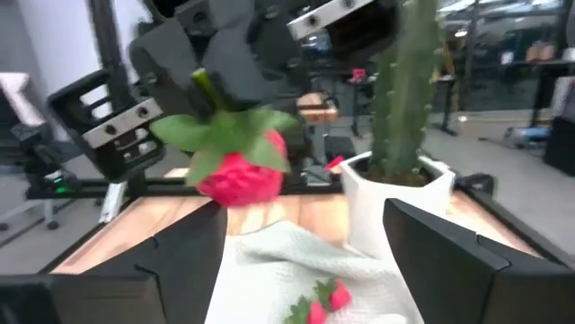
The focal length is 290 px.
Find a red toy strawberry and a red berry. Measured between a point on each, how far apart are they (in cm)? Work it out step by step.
Red toy strawberry: at (238, 166), depth ≈ 9.0 cm
Red berry: at (243, 184), depth ≈ 9.2 cm
Difference in the image plane ≈ 0.6 cm
Depth difference = 9.2 - 9.0 = 0.2 cm
Total distance = sqrt(difference in the image plane^2 + depth difference^2) = sqrt(0.6^2 + 0.2^2) = 0.6 cm
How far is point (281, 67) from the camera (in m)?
0.145
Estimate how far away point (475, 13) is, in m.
4.010
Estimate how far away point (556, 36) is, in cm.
326.3
